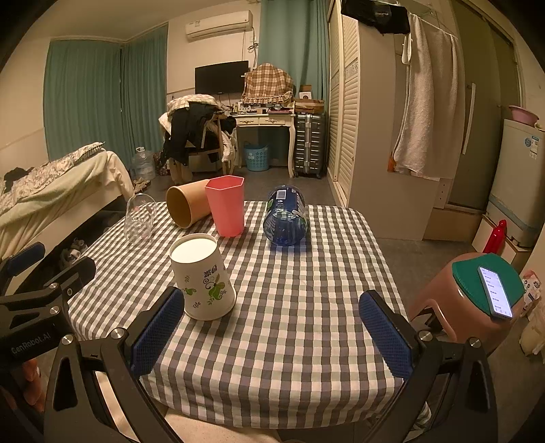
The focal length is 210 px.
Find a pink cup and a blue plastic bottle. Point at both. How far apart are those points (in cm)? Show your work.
Pink cup: pixel (227, 204), depth ≈ 32.6 cm
Blue plastic bottle: pixel (285, 216), depth ≈ 30.8 cm
Offset in the image plane ≈ 9.3 cm
Depth offset = 32.6 − 30.8 = 1.8 cm
Distance = √(offset in the image plane² + depth offset²) = √(9.3² + 1.8²) = 9.5 cm
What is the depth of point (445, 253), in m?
1.08
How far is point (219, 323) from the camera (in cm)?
21.0
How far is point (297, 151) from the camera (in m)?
2.12
